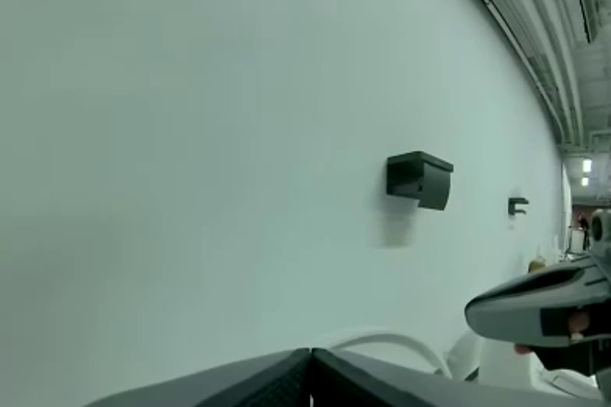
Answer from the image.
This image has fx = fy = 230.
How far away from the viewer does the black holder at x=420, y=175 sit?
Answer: About 516 millimetres.
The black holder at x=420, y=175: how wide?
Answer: Looks like 111 millimetres.
